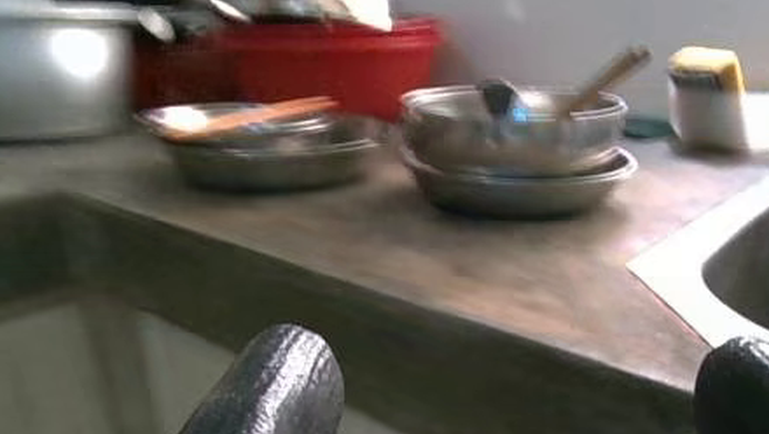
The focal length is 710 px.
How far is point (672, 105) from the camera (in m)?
0.70
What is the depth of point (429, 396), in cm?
34.1
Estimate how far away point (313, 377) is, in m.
0.09
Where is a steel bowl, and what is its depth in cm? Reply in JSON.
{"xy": [451, 133], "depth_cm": 43.2}
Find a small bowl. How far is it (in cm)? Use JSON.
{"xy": [750, 121], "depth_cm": 65.2}
